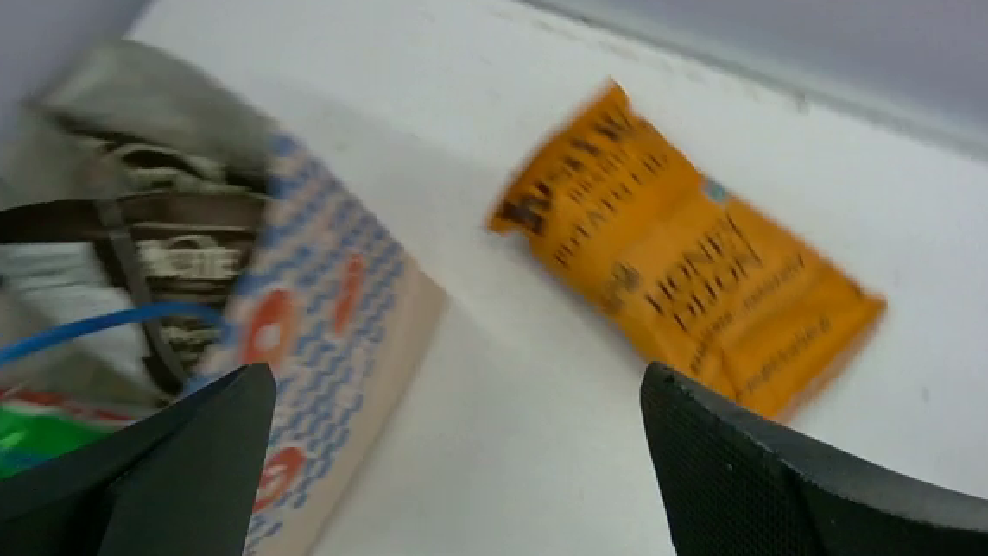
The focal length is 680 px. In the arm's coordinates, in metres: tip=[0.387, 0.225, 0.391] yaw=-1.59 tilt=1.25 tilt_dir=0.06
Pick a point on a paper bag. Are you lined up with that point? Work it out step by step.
Paper bag: pixel (325, 354)
Where the gripper would land if lowered vertically: (565, 482)
Offset right in the image ≈ -0.119 m
Offset up in the image ≈ 0.058 m
Image right, in the arm's axes = (cos(yaw), sin(yaw)) = (cos(-1.59), sin(-1.59)) = (-0.019, -1.000)
Image up, in the arm's axes = (-sin(yaw), cos(yaw)) = (1.000, -0.019)
Move = offset right × image right + offset up × image up = -0.119 × (-0.019, -1.000) + 0.058 × (1.000, -0.019) = (0.060, 0.118) m
Goal = tip + move = (0.387, 0.225) + (0.060, 0.118) = (0.447, 0.343) m
Length of the move = √(0.060² + 0.118²) = 0.132 m
Lined up (within 0.02 m)? 0.132 ≥ 0.02, so no
